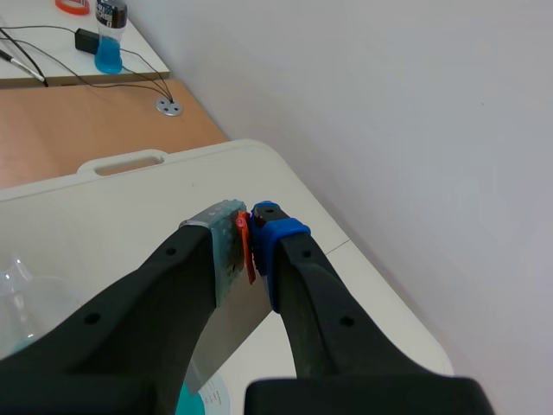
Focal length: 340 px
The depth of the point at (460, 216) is 59 cm.
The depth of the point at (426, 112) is 57 cm.
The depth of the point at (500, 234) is 55 cm.
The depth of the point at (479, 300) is 61 cm.
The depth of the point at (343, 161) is 72 cm.
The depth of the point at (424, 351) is 52 cm.
